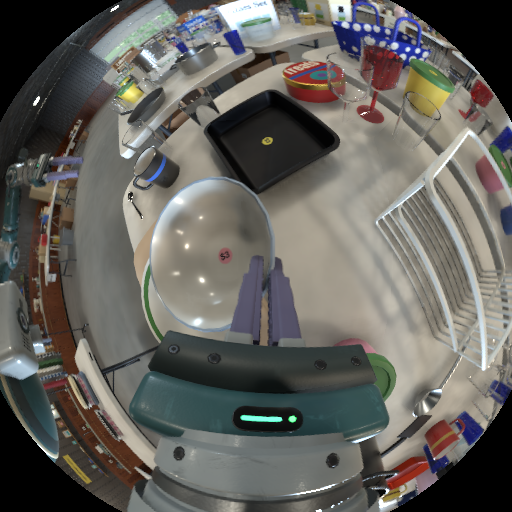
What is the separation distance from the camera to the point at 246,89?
0.333m

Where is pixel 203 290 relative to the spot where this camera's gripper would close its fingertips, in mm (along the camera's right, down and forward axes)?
(-78, 38, 51)

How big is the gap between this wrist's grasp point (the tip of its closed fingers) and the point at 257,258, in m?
0.016

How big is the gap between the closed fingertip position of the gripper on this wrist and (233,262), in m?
0.066

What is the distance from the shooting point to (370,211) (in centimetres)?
24.0

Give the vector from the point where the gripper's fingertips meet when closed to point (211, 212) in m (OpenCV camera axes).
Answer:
(-0.067, -0.064, 0.048)

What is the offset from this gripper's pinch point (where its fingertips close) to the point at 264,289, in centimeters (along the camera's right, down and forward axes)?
(-0.3, 1.9, -2.8)

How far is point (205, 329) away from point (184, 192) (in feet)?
0.507

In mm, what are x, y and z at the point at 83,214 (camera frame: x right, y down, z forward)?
(-3509, -844, 2221)

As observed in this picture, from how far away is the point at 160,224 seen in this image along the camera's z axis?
0.197 m

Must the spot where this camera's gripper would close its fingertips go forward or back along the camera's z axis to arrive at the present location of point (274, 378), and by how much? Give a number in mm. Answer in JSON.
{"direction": "back", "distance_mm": 122}

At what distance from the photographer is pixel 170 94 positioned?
0.455 metres

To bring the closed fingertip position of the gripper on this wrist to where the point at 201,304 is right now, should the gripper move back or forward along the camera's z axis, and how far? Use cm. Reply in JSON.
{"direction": "forward", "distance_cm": 3.7}

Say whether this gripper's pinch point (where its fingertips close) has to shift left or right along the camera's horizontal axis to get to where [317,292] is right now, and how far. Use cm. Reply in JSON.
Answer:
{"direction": "right", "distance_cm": 8.8}

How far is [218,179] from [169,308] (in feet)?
0.505

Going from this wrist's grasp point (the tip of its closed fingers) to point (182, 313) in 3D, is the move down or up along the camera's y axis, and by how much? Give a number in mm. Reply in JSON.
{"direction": "down", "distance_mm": 59}

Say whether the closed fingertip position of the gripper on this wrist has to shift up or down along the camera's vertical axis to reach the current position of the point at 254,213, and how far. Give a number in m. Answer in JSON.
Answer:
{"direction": "up", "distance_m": 0.053}

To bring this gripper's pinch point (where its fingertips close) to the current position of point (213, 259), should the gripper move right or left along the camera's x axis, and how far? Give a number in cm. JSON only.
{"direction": "left", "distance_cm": 6.7}

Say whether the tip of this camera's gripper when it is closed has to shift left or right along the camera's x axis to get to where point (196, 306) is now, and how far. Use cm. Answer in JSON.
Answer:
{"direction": "left", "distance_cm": 8.3}

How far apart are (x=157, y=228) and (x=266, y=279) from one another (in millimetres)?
155
